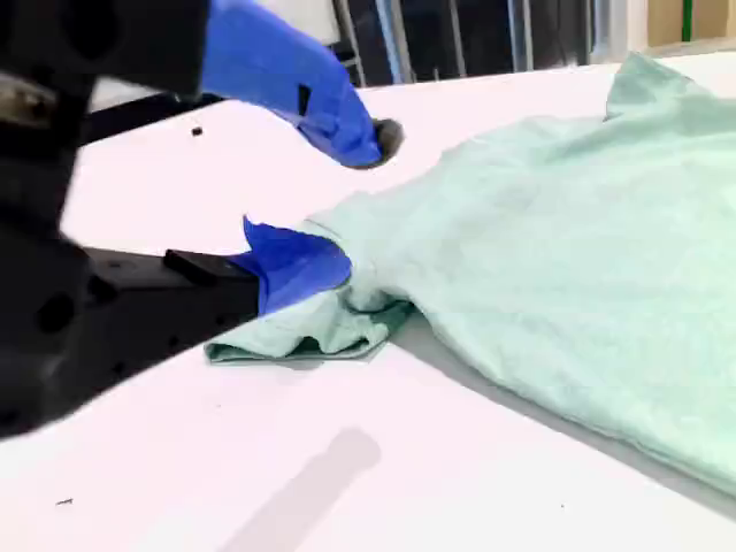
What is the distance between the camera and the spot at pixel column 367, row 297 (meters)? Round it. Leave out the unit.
0.18
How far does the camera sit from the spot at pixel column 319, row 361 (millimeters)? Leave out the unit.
173
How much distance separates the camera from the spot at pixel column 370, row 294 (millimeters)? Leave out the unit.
179
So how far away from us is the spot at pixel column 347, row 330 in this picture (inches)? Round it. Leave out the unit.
7
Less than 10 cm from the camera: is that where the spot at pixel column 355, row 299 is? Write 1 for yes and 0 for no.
0
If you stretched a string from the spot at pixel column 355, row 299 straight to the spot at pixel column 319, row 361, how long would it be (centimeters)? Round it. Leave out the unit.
3
